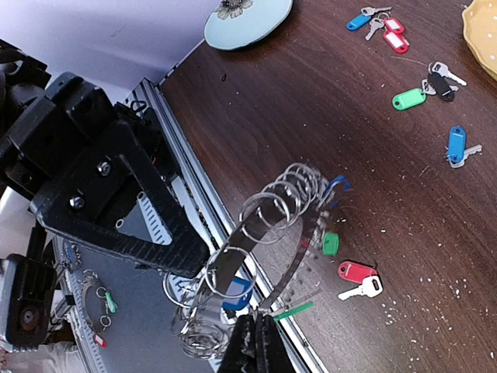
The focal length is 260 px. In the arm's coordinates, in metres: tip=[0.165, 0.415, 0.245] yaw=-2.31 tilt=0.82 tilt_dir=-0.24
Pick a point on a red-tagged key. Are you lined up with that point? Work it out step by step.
Red-tagged key: at (351, 271)
Going straight down, the gripper lands at: (344, 278)
Gap right in the picture ≈ 0.010 m
Gap up in the picture ≈ 0.007 m
Picture right, in the arm's axes = (cos(yaw), sin(yaw)) = (cos(-2.31), sin(-2.31)) = (-0.674, -0.739)
Picture up, in the arm's axes = (-sin(yaw), cos(yaw)) = (0.739, -0.674)
Move = gap right · picture right + gap up · picture up = 0.010 · (-0.674, -0.739) + 0.007 · (0.739, -0.674) = (-0.002, -0.012) m
New position = tip + move = (0.165, 0.415) + (-0.002, -0.012) = (0.163, 0.403) m
Length of the move = √((-0.002)² + (-0.012)²) = 0.012 m
Lined up (within 0.02 m)? 0.012 < 0.02, so yes
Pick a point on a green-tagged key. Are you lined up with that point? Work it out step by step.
Green-tagged key: at (413, 97)
Going straight down, the gripper lands at: (344, 278)
Gap right in the picture ≈ 0.124 m
Gap up in the picture ≈ 0.214 m
Picture right, in the arm's axes = (cos(yaw), sin(yaw)) = (cos(-2.31), sin(-2.31)) = (-0.674, -0.739)
Picture up, in the arm's axes = (-sin(yaw), cos(yaw)) = (0.739, -0.674)
Move = gap right · picture right + gap up · picture up = 0.124 · (-0.674, -0.739) + 0.214 · (0.739, -0.674) = (0.075, -0.236) m
New position = tip + move = (0.165, 0.415) + (0.075, -0.236) = (0.240, 0.179) m
Length of the move = √(0.075² + (-0.236)²) = 0.248 m
Lined up (within 0.02 m)? 0.248 ≥ 0.02, so no
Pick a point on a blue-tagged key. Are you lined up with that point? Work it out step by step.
Blue-tagged key: at (361, 19)
Going straight down, the gripper lands at: (344, 278)
Gap right in the picture ≈ 0.091 m
Gap up in the picture ≈ 0.381 m
Picture right, in the arm's axes = (cos(yaw), sin(yaw)) = (cos(-2.31), sin(-2.31)) = (-0.674, -0.739)
Picture up, in the arm's axes = (-sin(yaw), cos(yaw)) = (0.739, -0.674)
Move = gap right · picture right + gap up · picture up = 0.091 · (-0.674, -0.739) + 0.381 · (0.739, -0.674) = (0.220, -0.324) m
New position = tip + move = (0.165, 0.415) + (0.220, -0.324) = (0.385, 0.091) m
Length of the move = √(0.220² + (-0.324)²) = 0.392 m
Lined up (within 0.02 m)? 0.392 ≥ 0.02, so no
